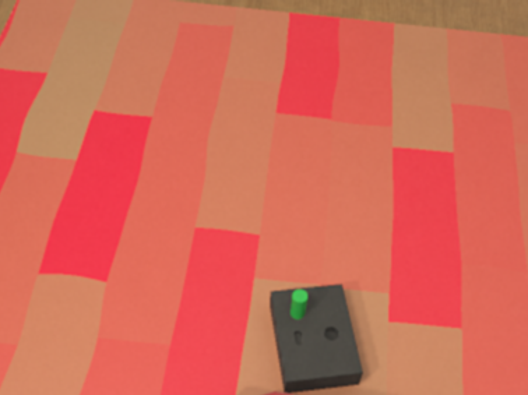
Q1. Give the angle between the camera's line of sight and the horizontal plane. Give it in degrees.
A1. 51

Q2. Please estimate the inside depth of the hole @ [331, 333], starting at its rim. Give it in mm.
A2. 7

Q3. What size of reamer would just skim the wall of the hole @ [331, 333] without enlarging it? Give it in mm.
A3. 11

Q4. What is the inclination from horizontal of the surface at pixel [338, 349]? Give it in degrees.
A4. 0

